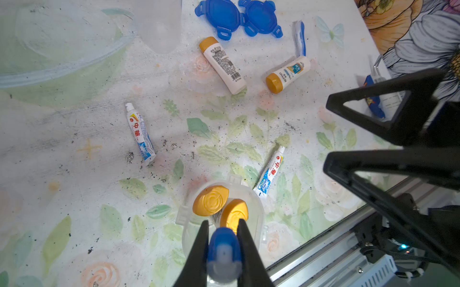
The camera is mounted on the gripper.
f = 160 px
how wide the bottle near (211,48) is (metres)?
0.034

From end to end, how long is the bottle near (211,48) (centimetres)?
12.4

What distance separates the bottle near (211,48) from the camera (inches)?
12.6

